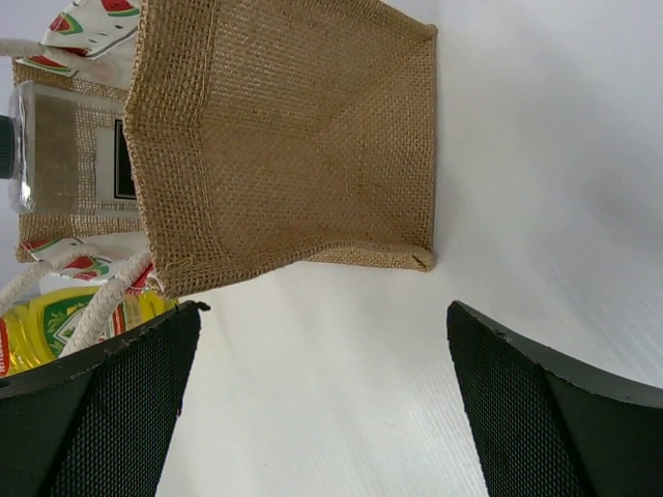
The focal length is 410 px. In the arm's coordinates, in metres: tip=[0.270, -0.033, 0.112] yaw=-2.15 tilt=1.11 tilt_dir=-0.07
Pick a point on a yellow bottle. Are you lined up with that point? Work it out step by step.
Yellow bottle: pixel (41, 326)
Spot straight below the gripper: (452, 293)
Gap right in the image ≈ -0.323 m
Gap up in the image ≈ -0.041 m
Image right, in the arm's axes = (cos(yaw), sin(yaw)) = (cos(-2.15), sin(-2.15)) = (-0.547, -0.837)
Image up, in the arm's axes = (-sin(yaw), cos(yaw)) = (0.837, -0.547)
Move = gap right · image right + gap up · image up = -0.323 · (-0.547, -0.837) + (-0.041) · (0.837, -0.547) = (0.142, 0.293) m
Goal = tip + move = (0.270, -0.033) + (0.142, 0.293) = (0.412, 0.260) m
Length of the move = √(0.142² + 0.293²) = 0.326 m
Lined up (within 0.02 m)? 0.326 ≥ 0.02, so no
